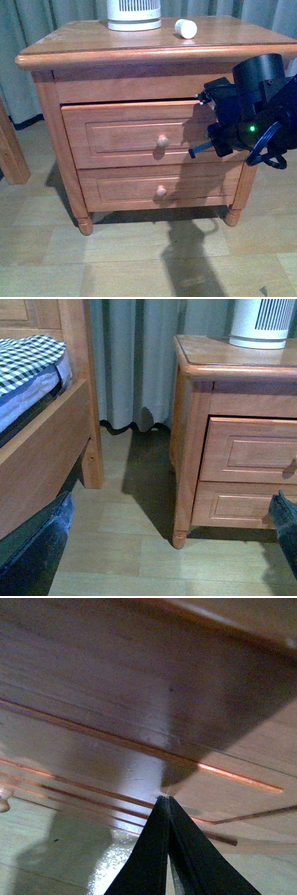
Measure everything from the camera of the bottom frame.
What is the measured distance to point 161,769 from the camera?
8.3 cm

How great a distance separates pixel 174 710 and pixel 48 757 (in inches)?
2.46

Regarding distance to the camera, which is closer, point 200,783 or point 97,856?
point 200,783

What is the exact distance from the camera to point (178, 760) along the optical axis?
7.5 centimetres

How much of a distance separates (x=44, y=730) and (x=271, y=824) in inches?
3.84

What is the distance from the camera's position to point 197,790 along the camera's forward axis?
9.1 centimetres

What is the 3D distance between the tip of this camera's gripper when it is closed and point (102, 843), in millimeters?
368

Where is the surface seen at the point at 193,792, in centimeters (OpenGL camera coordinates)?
(1.7, -1.7, -9.4)

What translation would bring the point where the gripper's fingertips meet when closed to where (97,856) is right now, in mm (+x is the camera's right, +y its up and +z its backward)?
(-94, -166, -319)

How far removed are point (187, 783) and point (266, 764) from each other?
3.0 centimetres

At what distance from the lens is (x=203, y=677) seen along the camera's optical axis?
4.5 centimetres

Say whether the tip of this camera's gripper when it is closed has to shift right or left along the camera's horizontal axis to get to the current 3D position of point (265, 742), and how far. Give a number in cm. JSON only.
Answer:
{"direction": "right", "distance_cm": 2.1}

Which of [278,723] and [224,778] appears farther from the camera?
[224,778]

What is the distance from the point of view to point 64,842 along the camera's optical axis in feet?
1.366

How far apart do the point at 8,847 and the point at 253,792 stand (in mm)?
444

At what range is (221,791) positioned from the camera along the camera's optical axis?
3.42 inches

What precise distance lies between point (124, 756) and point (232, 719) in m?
0.038

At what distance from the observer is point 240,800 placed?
0.090 m

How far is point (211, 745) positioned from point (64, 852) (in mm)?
424

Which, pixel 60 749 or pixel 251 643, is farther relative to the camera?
pixel 60 749

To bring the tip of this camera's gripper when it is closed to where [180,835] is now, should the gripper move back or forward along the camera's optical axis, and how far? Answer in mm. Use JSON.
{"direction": "back", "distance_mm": 25}

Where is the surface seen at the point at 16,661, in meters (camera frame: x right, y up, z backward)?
(-0.029, 0.019, -0.053)

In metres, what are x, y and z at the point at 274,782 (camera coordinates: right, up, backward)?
(0.037, -0.011, -0.073)

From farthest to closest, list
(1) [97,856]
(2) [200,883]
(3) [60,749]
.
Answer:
(1) [97,856] → (3) [60,749] → (2) [200,883]

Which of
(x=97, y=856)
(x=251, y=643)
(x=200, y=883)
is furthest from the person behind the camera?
(x=97, y=856)

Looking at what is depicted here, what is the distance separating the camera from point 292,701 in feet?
0.148

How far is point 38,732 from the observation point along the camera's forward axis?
0.076m
